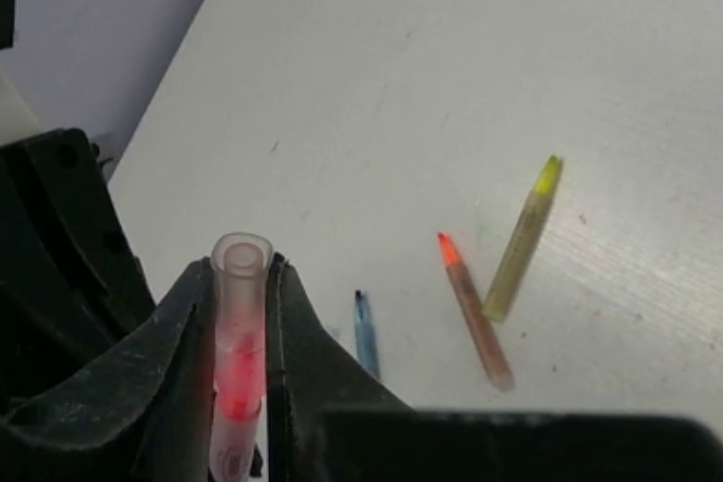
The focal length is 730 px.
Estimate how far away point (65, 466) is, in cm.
4.6
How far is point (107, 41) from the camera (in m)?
0.777
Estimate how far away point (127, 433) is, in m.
0.066
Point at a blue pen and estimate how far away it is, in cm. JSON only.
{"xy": [367, 332], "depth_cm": 49.5}
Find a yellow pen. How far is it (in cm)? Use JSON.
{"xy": [521, 247], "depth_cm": 43.6}
